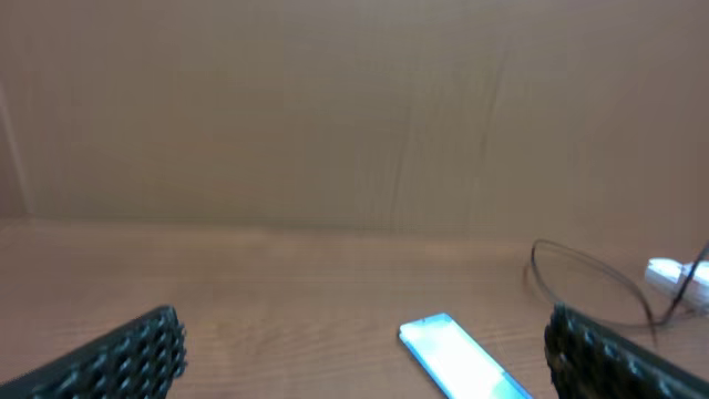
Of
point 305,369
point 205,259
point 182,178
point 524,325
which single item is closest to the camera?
point 305,369

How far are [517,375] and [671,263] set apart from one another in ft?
1.427

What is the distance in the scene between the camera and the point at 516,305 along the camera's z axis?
0.500m

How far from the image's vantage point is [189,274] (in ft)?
1.641

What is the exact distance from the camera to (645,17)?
584mm

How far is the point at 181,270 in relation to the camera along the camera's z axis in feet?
1.654

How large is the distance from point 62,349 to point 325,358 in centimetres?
26.5

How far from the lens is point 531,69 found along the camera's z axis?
59.7cm

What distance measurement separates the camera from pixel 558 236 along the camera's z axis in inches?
28.82

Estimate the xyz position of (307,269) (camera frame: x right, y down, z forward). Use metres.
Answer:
(-0.071, 0.103, 0.536)

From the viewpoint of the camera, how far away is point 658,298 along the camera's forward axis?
0.548 meters

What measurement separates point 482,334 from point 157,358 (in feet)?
1.399

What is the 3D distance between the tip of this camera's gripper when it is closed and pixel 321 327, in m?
0.351

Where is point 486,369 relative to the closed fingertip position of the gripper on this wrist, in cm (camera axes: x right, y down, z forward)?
(13.9, 14.4, 28.0)

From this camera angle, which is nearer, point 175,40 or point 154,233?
point 175,40

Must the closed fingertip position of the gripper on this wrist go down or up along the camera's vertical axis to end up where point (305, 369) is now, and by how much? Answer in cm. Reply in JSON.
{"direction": "down", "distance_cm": 13.9}

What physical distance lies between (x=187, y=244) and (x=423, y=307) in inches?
14.89

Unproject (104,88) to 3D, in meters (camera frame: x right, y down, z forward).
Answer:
(-0.393, -0.176, 0.560)

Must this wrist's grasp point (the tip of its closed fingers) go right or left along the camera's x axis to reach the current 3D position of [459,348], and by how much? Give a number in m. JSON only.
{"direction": "right", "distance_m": 0.117}

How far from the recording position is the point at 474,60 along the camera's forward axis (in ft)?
1.909

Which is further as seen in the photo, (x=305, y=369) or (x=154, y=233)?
(x=154, y=233)

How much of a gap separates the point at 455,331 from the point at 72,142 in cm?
65.7

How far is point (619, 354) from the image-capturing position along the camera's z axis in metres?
0.068

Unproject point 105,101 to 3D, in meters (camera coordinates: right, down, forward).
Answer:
(-0.396, -0.157, 0.567)

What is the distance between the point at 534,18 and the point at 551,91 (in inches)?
4.90

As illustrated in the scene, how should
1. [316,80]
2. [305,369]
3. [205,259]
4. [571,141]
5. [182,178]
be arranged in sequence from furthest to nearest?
[571,141] → [182,178] → [316,80] → [205,259] → [305,369]

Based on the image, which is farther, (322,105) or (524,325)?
(322,105)
